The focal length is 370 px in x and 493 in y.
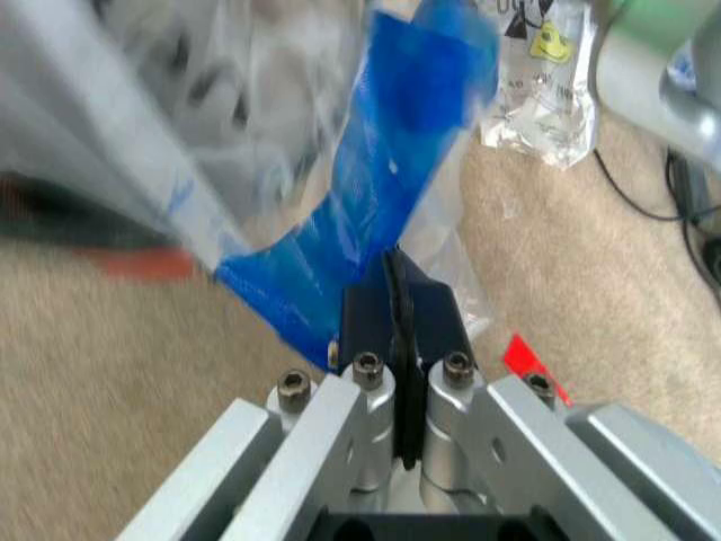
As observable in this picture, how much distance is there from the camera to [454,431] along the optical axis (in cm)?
8.8

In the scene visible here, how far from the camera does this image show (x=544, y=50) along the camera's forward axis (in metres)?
0.68

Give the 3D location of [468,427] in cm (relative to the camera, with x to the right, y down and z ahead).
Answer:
(2.5, 2.7, 8.4)

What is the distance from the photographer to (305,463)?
63 millimetres

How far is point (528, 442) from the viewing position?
0.07 m

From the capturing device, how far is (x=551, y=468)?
61 millimetres

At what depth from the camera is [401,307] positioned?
4.40 inches

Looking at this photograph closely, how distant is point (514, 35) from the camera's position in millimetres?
691

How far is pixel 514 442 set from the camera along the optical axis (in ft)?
0.23

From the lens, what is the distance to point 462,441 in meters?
0.09
